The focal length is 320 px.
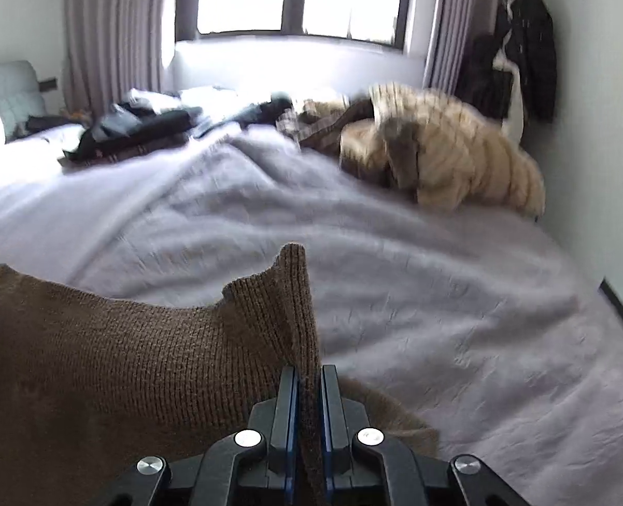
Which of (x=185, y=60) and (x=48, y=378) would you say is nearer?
(x=48, y=378)

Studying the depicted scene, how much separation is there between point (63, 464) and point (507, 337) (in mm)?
387

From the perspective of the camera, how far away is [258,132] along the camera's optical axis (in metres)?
0.739

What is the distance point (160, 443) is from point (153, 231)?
34.0 centimetres

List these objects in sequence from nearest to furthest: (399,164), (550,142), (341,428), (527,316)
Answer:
(341,428), (527,316), (399,164), (550,142)

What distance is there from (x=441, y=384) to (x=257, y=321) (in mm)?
185

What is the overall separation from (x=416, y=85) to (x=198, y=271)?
1.655m

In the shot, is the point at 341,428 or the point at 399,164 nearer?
the point at 341,428

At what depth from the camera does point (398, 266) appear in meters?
0.337

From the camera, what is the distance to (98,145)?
1.963 ft

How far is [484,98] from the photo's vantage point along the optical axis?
1198 mm

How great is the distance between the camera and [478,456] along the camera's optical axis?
18.6 cm

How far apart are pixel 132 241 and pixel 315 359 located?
352mm

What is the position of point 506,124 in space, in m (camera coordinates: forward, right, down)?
(1.158, 0.862, -0.609)

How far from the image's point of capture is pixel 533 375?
0.763 feet

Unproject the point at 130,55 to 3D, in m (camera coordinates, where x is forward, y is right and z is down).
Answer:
(1.346, -1.004, -1.175)

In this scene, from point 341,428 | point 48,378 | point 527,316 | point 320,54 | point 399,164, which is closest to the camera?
point 341,428

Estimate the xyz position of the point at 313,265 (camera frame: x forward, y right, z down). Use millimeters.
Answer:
(337, 2, 14)

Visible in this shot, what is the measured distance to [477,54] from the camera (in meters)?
1.206

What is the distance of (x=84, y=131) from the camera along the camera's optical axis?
63.2 centimetres

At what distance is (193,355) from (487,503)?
0.419 ft

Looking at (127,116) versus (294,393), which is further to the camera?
(127,116)

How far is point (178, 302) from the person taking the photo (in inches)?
11.57
